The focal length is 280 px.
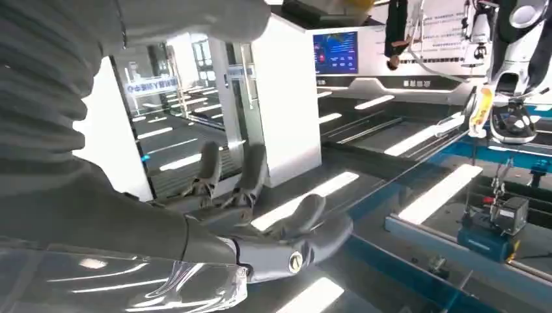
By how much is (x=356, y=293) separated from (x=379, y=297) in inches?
6.14

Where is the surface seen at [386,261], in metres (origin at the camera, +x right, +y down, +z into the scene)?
(0.778, 0.727, 1.981)

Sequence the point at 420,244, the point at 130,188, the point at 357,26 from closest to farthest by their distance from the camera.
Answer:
the point at 357,26
the point at 420,244
the point at 130,188

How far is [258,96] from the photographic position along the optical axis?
10.345 feet

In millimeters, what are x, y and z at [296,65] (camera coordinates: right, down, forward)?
(234, -1113, 3359)

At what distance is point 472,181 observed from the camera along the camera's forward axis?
2.88 metres

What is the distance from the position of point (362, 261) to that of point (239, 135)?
2.28m

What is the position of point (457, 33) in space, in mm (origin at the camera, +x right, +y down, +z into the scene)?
(3011, -2083, 4636)

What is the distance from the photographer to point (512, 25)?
1222mm

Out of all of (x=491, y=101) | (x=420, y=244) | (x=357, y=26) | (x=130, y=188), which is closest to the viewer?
(x=357, y=26)

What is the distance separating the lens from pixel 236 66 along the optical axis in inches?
129.54

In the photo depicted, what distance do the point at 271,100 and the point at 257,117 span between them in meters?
0.26

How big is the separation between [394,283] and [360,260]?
11.14 inches

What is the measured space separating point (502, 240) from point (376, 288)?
0.84 metres

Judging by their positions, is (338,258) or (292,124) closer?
(338,258)

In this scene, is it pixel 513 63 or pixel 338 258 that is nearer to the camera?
pixel 513 63

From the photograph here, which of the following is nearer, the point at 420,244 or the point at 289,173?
the point at 420,244

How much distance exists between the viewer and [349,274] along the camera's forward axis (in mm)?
2122

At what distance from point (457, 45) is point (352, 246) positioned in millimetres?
4335

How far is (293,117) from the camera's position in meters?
3.52

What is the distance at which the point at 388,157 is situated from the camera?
12.640ft

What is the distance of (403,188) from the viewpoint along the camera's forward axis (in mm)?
3137

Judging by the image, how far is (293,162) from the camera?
3.70 metres
